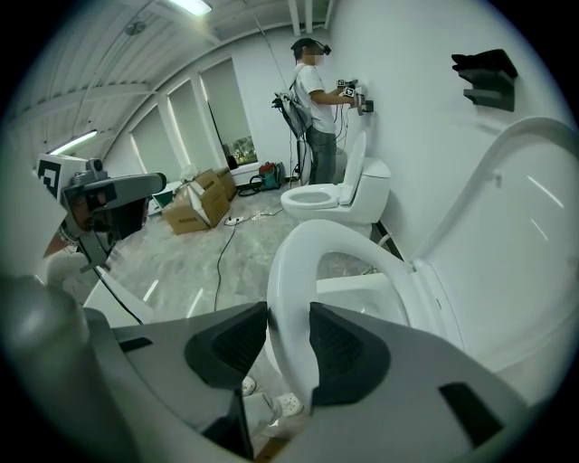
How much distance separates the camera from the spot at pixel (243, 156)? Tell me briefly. The range from the camera to the spot at pixel (243, 156) is 2.52 m.
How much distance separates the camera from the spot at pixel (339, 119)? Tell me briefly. The range from the camera to the spot at pixel (339, 119) is 1.65 m.
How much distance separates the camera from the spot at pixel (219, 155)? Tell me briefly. The range from the camera to the spot at pixel (219, 155) is 2.34 m.
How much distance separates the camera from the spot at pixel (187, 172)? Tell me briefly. The range from the camera to the spot at pixel (187, 172) is 1.37 m.
